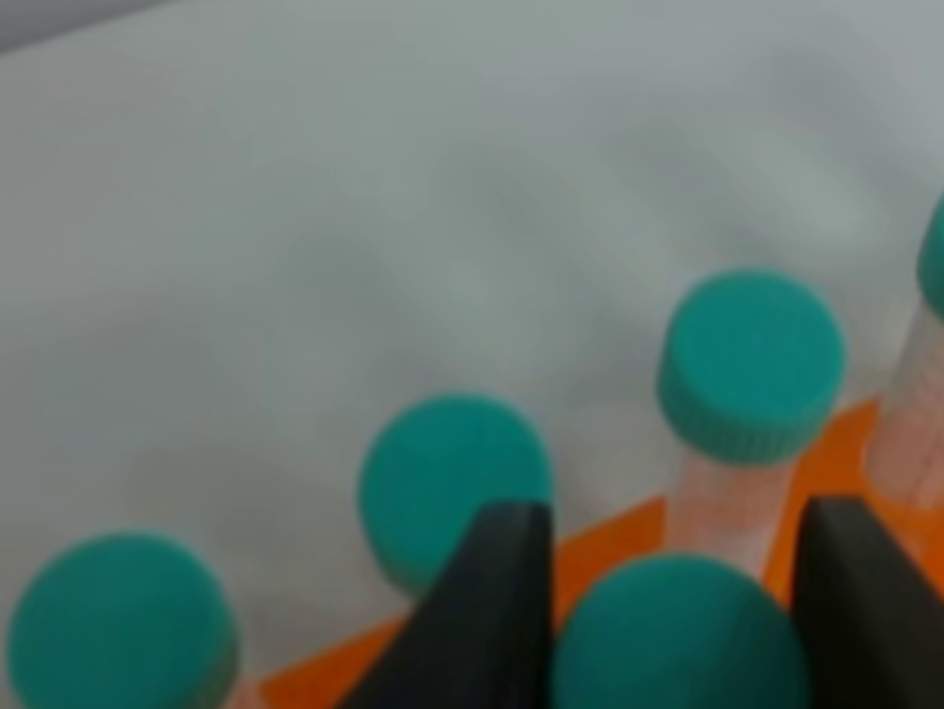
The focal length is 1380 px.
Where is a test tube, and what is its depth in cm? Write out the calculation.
Pixel: (750, 373)
Edges: (657, 389), (811, 440)
Size in the image = sqrt((811 - 657)^2 + (440 - 389)^2) = 162 px
Actual size ≈ 1.5 cm
Distance = focal length * actual size / size in the image = 1380 * 1.5 / 162 = 12.8 cm
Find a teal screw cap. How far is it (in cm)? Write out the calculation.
Pixel: (700, 659)
Edges: (552, 679), (808, 679)
Size in the image = 808 - 552 = 256 px
Actual size ≈ 1.8 cm
Distance = focal length * actual size / size in the image = 1380 * 1.8 / 256 = 9.7 cm
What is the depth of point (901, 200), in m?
0.256
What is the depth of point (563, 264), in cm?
24.3
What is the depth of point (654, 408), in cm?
22.5
